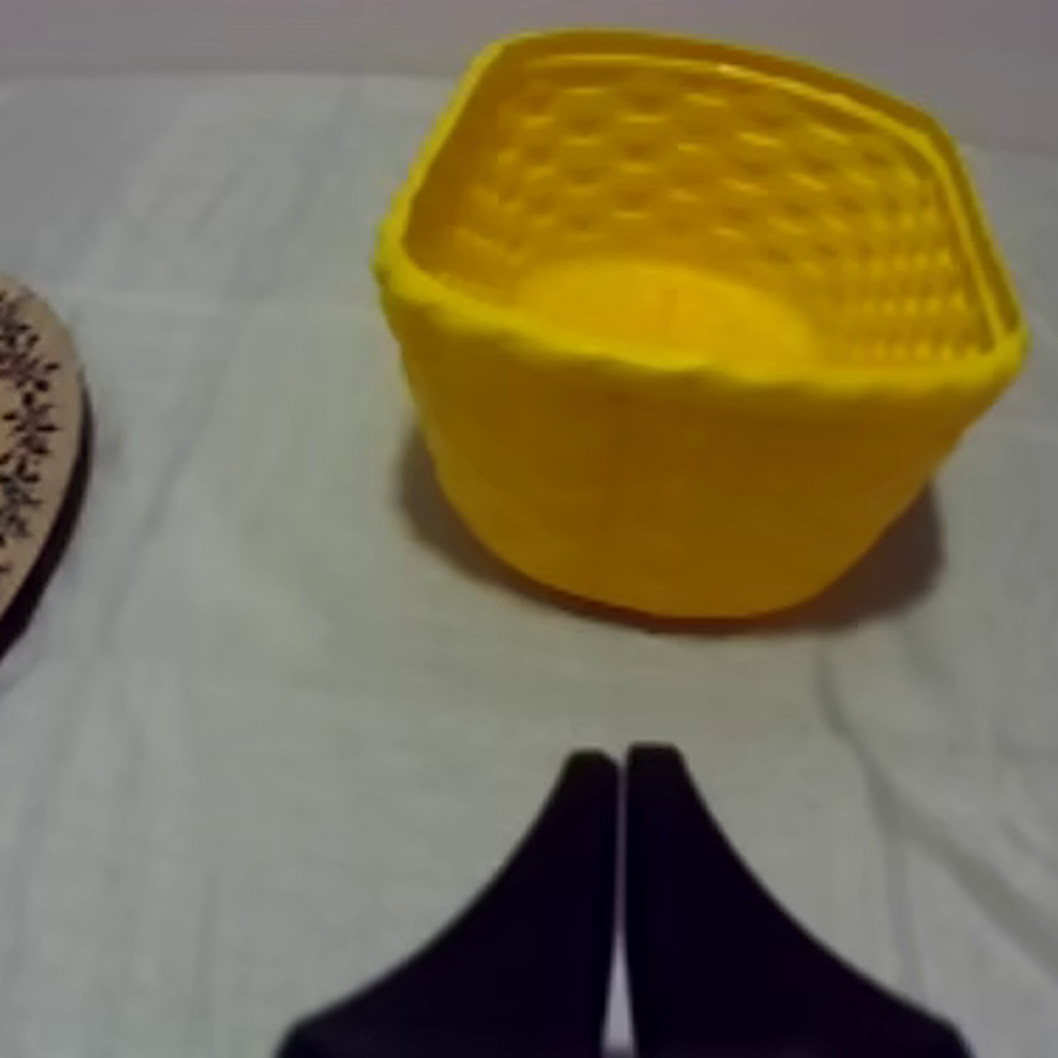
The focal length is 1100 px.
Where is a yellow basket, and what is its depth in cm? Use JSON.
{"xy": [702, 310], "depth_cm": 45.7}
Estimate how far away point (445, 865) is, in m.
0.273
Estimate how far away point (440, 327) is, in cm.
26.1
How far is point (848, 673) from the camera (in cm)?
33.8
